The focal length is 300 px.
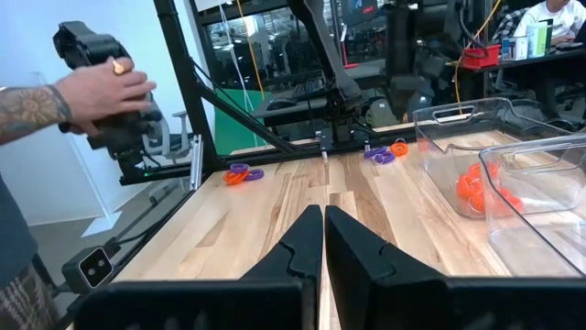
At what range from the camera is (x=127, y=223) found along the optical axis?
2.47 meters

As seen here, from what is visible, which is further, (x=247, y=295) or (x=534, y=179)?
(x=534, y=179)

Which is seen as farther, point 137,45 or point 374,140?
point 137,45

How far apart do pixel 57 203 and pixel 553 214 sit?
343.0cm

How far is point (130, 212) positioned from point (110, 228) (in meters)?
0.30

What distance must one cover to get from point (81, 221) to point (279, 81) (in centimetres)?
248.9

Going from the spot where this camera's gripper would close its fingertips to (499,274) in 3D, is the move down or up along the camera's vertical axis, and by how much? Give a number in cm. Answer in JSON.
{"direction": "down", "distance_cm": 9.2}

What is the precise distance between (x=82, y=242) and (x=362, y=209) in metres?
2.57

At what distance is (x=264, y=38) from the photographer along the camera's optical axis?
11.258 feet

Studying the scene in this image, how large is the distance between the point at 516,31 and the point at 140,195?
3739 mm

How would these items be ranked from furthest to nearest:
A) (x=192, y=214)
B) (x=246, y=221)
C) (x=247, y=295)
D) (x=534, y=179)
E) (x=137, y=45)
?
(x=137, y=45) > (x=192, y=214) > (x=246, y=221) > (x=534, y=179) > (x=247, y=295)

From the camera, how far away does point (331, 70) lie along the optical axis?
0.70 meters

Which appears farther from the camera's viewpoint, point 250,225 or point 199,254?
point 250,225

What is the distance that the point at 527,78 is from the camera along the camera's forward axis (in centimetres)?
270.7

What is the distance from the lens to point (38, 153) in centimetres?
254.5

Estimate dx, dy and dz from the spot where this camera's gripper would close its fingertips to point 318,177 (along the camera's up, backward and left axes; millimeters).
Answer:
(-5, -530, -42)

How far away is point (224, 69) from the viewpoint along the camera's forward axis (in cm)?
359.6

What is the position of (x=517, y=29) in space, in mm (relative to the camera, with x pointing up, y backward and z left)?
(1103, -2384, -1813)

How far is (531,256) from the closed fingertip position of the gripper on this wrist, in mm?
330

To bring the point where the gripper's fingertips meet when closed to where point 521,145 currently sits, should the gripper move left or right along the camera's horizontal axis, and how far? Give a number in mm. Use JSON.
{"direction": "right", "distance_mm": 252}

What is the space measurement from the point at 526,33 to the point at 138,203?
3.68 meters

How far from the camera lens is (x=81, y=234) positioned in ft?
8.00

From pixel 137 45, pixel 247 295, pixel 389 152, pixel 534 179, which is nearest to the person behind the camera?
pixel 247 295

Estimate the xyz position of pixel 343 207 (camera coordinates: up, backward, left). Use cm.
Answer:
(-6.9, -49.7, -8.3)

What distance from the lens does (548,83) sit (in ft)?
8.70

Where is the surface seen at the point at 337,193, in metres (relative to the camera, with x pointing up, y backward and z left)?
(-0.051, -0.549, -0.080)

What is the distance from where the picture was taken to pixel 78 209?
270.0cm
